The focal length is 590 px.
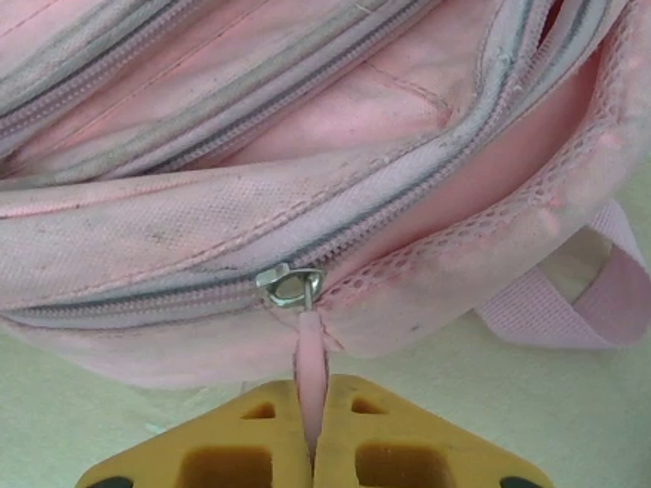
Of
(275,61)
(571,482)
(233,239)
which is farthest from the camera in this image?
(571,482)

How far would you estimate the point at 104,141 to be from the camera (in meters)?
0.133

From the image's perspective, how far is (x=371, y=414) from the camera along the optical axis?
8.1cm

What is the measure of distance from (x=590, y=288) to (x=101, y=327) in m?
0.164

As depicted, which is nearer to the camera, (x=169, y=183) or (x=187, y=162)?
(x=169, y=183)

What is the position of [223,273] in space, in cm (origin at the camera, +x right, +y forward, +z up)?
(-1.9, 11.1, -0.5)

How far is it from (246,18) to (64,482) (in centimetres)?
17.5

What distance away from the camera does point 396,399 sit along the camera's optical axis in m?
0.085

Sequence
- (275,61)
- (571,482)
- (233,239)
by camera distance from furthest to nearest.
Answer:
(571,482)
(275,61)
(233,239)

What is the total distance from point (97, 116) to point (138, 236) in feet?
0.147

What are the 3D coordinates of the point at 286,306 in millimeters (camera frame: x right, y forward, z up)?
(-8, 116, -12)

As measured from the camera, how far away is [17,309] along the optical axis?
0.119m

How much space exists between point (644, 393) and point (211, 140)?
165 mm

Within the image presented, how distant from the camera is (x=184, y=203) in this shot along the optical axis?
0.356 ft

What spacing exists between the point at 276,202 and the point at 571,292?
0.467 feet

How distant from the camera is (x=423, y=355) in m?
0.210

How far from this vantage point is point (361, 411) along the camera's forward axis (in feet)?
0.276

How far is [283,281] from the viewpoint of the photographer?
0.113 metres

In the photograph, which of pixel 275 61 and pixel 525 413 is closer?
pixel 275 61

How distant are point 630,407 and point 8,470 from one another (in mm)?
219

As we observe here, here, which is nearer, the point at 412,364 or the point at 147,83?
the point at 147,83

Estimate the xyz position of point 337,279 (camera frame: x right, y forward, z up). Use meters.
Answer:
(0.002, 0.120, -0.007)

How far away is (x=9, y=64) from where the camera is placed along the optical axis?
131mm
